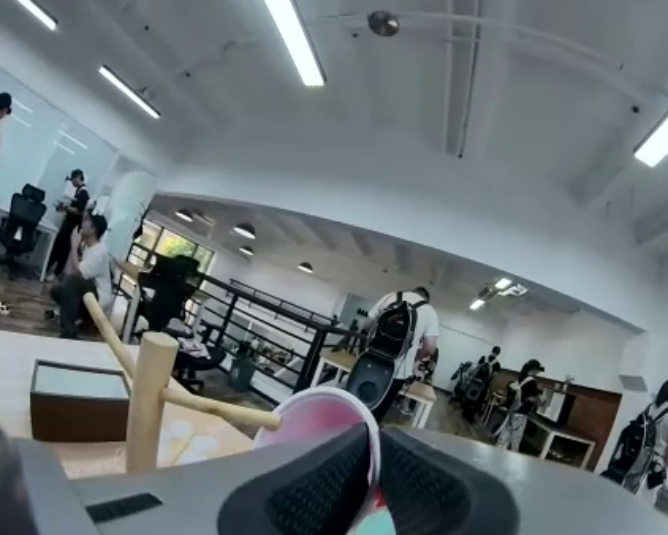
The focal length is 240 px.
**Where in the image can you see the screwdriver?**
I don't see the screwdriver anywhere in the frame.

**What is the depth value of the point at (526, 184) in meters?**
Looks like 2.39m.

